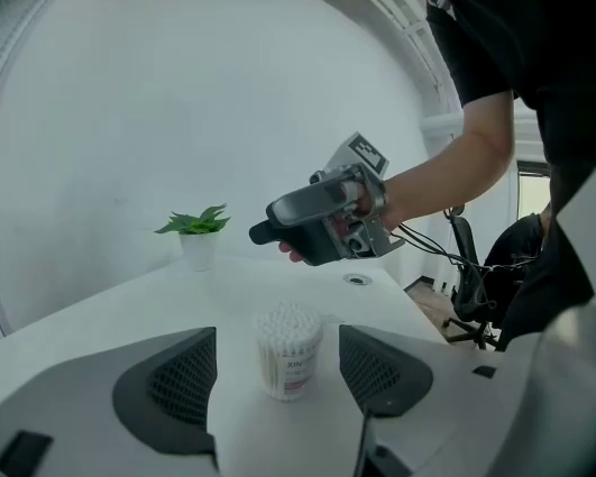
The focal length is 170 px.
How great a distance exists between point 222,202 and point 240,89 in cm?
45.9

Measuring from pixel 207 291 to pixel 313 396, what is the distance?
263 millimetres

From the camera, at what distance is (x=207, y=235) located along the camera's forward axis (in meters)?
0.377

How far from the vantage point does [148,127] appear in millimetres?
369

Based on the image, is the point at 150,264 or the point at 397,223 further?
the point at 150,264

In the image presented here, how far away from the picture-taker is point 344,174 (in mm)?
195

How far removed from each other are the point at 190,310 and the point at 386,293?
1.161 ft

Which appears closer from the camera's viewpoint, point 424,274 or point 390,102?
point 390,102

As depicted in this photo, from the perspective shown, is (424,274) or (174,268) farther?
(424,274)

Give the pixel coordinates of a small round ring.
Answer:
(356, 280)

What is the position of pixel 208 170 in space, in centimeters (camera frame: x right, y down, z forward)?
(-30.2, -23.5, 51.0)

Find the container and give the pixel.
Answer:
(289, 351)

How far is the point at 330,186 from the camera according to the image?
165 mm

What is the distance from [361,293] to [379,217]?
0.551 ft

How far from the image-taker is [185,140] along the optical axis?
44.9 centimetres

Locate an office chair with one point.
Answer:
[475, 284]

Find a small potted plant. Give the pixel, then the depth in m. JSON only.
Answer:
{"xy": [196, 239], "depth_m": 0.367}

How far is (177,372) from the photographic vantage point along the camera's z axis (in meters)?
0.046

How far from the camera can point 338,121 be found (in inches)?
31.99

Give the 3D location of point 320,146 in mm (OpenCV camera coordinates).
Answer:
(112, -447, 766)

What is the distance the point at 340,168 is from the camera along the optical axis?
0.666ft
